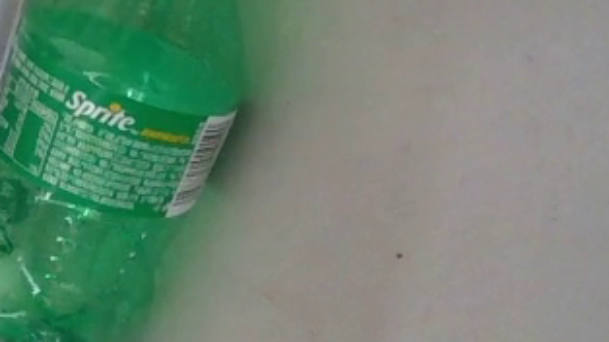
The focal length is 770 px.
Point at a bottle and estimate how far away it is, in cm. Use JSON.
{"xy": [127, 67], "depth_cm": 17.6}
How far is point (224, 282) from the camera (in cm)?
22.8
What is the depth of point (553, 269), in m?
0.159
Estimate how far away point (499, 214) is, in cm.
16.7
